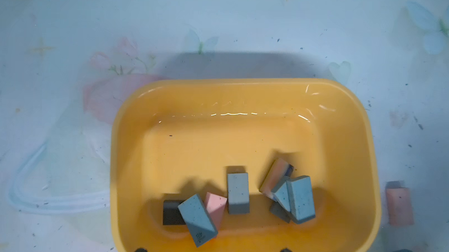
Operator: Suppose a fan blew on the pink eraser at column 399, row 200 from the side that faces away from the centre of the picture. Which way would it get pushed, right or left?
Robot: left
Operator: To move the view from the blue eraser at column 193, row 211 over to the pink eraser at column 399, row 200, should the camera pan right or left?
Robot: right
